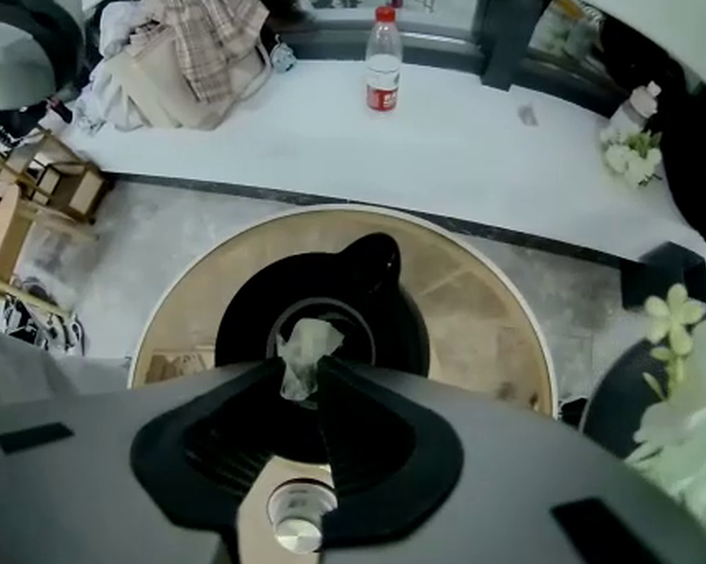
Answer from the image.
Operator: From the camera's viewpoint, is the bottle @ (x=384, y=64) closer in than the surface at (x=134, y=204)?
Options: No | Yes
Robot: Yes
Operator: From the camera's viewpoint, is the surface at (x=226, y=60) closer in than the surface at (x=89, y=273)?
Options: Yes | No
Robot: Yes
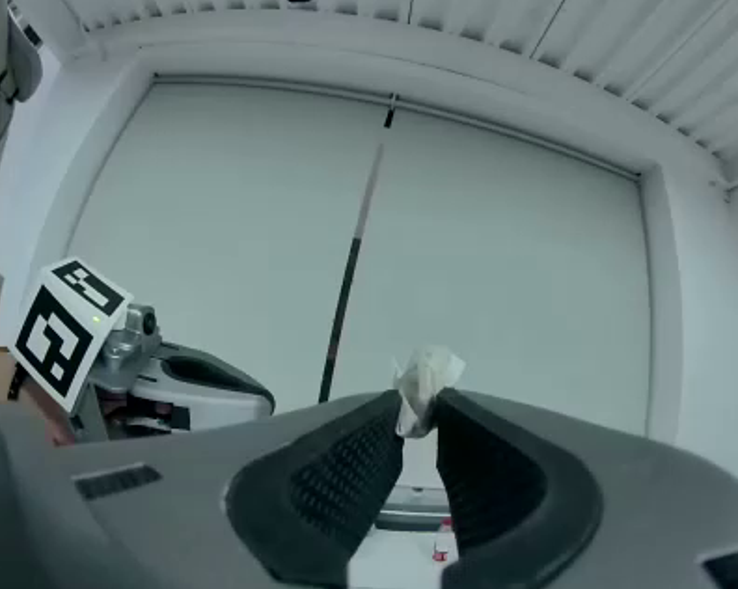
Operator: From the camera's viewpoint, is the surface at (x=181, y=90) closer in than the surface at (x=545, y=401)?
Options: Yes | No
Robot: No
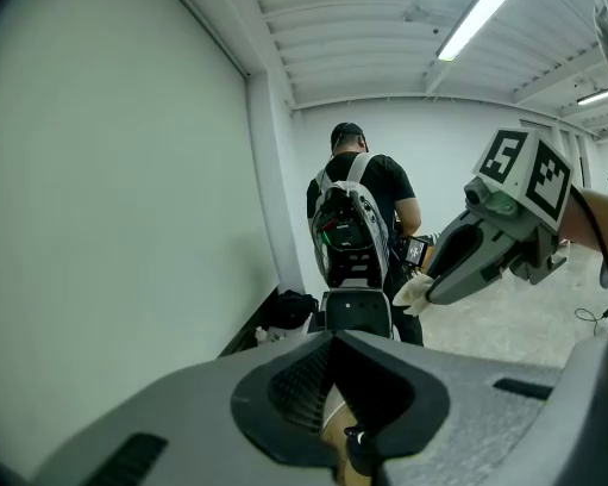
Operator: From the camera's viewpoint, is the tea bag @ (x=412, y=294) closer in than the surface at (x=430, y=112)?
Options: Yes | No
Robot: Yes
